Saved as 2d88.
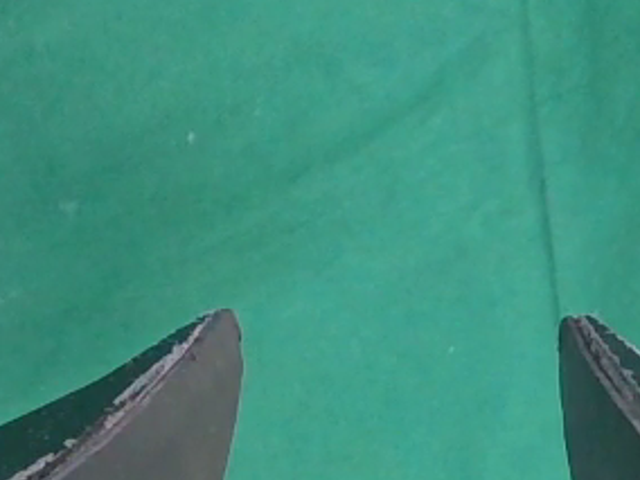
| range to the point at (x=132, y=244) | 11.1 inches. |
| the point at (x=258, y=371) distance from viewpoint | 12.5 inches. |
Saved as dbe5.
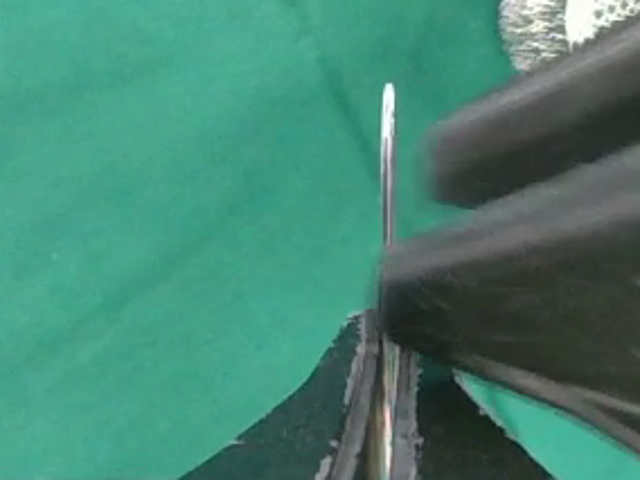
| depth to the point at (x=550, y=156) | 5.3 inches. |
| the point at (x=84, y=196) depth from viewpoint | 12.4 inches. |
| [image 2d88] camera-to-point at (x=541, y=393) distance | 15.6 inches. |
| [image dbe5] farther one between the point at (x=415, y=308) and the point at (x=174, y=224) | The point at (x=174, y=224). |
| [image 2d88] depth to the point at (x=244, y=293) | 12.1 inches. |
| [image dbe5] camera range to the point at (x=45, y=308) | 12.5 inches. |
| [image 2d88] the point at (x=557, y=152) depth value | 14.1 inches. |
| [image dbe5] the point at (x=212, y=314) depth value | 13.2 inches. |
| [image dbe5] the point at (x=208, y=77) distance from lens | 12.8 inches. |
